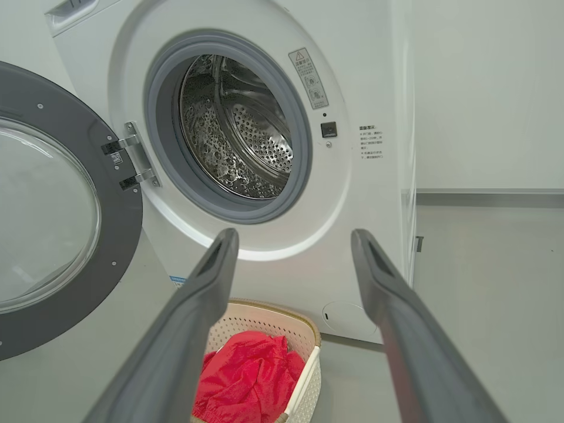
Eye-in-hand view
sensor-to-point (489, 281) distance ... 0.728m
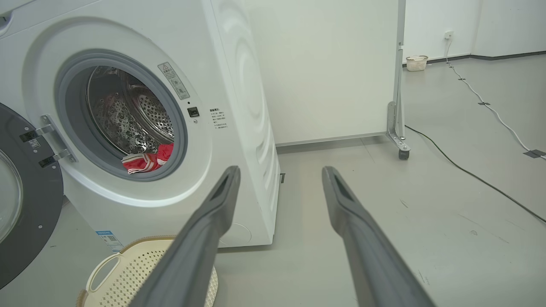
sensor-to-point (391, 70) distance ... 0.967m
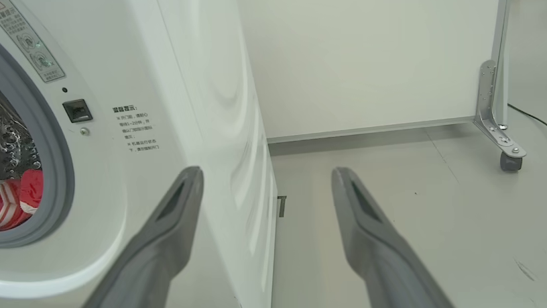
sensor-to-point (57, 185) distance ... 0.353m
